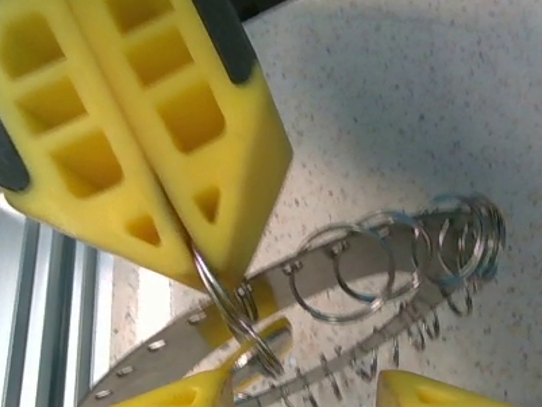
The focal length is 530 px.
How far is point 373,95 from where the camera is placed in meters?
0.330

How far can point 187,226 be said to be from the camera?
93 millimetres

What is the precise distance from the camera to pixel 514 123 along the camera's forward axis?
30.4 centimetres

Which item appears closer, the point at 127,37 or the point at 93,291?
the point at 127,37

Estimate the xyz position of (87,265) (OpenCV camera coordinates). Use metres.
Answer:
(-0.106, 0.036, 0.313)

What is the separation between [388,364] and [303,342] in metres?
0.043

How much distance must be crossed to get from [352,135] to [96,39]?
240 millimetres

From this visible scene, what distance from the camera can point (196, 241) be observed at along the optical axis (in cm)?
9.3

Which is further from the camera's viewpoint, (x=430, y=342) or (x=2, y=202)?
(x=2, y=202)

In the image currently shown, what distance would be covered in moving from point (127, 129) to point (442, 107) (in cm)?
26.4

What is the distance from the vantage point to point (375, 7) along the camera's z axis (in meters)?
0.365

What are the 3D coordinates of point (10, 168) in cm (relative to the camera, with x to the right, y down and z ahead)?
(-4.5, -0.6, 9.4)

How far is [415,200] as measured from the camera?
29.3 centimetres

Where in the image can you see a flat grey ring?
(310, 267)

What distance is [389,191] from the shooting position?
0.979ft

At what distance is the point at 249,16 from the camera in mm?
151

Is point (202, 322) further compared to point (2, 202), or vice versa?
point (2, 202)

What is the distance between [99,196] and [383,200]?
22.3 centimetres
